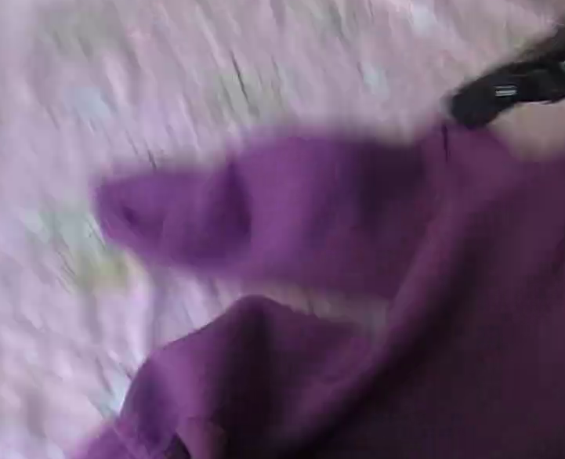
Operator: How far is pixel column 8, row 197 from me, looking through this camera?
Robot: 25.5 cm
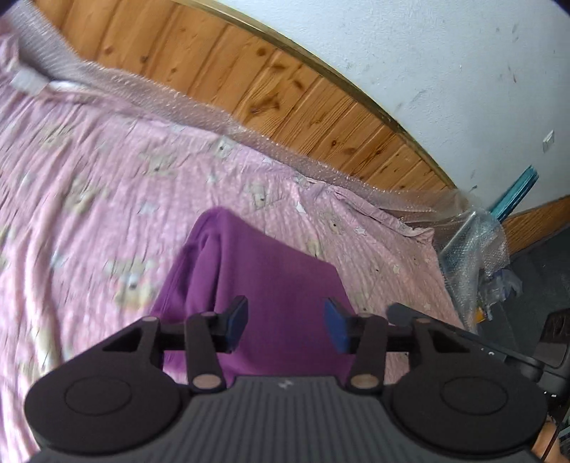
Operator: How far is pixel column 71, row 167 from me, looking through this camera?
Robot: 23.9 cm
